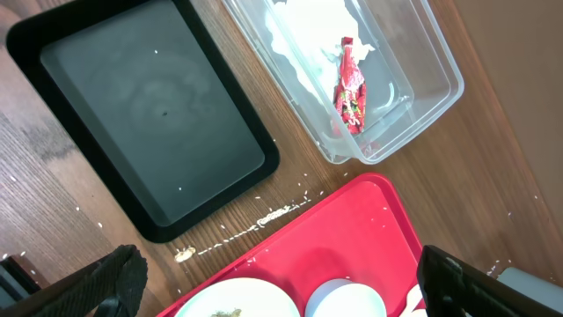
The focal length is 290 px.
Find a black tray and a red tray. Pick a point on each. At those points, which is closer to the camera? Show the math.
Black tray: pixel (142, 92), depth ≈ 35.0 cm
Red tray: pixel (350, 240), depth ≈ 43.6 cm
Depths: 35.0 < 43.6
Closer: black tray
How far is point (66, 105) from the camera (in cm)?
32.5
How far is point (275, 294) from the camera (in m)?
0.390
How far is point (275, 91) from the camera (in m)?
0.400
